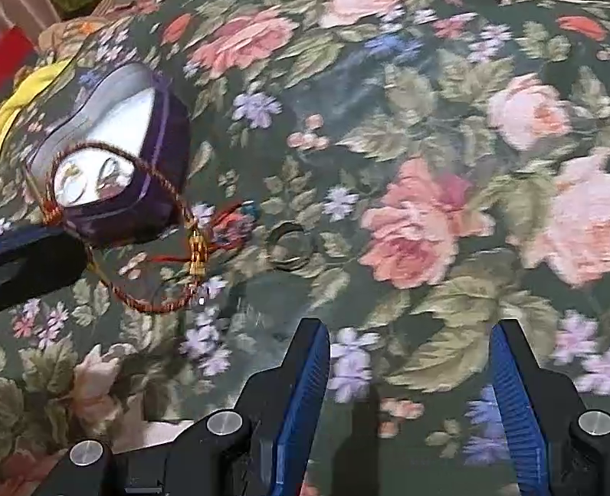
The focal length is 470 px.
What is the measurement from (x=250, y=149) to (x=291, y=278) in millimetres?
71

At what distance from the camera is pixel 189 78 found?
263 mm

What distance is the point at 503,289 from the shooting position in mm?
140

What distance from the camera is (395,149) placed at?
19.7cm

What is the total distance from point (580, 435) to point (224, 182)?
197mm

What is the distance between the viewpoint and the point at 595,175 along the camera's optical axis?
0.135 meters

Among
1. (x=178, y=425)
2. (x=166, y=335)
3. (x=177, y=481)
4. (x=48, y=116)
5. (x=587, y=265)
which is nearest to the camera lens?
(x=177, y=481)

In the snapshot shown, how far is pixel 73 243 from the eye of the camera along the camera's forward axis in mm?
133

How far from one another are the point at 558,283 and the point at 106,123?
24.9cm

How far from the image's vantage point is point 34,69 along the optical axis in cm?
83.5

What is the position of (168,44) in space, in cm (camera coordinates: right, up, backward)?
(-9.9, 13.5, -29.6)

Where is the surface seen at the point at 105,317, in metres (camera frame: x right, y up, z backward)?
(-0.097, -0.034, -0.212)

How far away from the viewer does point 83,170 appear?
246 millimetres

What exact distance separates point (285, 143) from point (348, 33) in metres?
0.072

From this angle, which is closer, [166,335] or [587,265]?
[587,265]

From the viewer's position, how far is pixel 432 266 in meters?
0.166

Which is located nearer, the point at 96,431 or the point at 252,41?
the point at 96,431

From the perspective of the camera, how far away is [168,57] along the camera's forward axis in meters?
0.290

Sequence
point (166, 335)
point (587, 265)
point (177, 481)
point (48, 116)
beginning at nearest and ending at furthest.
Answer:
point (177, 481) → point (587, 265) → point (166, 335) → point (48, 116)

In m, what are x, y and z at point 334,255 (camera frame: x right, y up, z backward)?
(0.012, -0.003, -0.194)

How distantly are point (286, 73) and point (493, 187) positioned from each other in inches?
4.55

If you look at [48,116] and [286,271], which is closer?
[286,271]

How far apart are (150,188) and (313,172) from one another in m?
0.079
